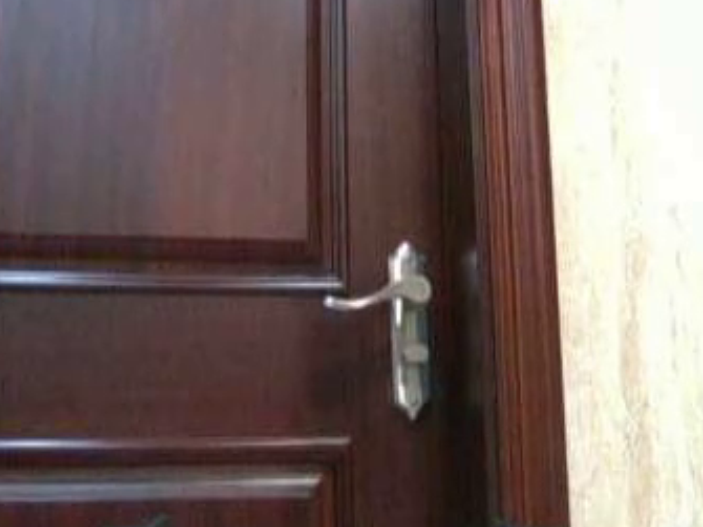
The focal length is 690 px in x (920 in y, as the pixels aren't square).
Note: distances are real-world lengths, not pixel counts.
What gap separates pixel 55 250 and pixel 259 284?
0.224m

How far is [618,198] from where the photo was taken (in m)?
0.760

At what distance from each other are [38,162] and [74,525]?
0.982 ft

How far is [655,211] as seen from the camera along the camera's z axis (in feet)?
2.516

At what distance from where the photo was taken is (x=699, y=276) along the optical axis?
0.764 meters

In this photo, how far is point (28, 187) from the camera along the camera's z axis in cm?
72.3

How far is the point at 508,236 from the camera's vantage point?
0.716m

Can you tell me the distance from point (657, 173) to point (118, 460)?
0.631 m

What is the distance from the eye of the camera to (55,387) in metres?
0.695

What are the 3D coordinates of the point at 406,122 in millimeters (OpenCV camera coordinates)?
(64, -126, 835)

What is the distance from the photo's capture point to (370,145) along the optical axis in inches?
32.35

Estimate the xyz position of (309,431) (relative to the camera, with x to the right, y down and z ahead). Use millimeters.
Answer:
(-48, 141, 750)

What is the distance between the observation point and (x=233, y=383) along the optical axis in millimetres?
738

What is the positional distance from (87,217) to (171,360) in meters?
0.151

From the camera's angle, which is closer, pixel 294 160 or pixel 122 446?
pixel 122 446

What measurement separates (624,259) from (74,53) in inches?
24.88

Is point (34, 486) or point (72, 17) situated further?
point (72, 17)

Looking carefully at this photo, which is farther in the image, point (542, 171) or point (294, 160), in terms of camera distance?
point (294, 160)

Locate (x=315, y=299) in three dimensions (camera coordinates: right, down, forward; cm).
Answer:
(-4.2, 3.1, 77.4)

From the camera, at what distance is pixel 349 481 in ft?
2.463

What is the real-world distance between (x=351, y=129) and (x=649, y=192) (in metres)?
0.334
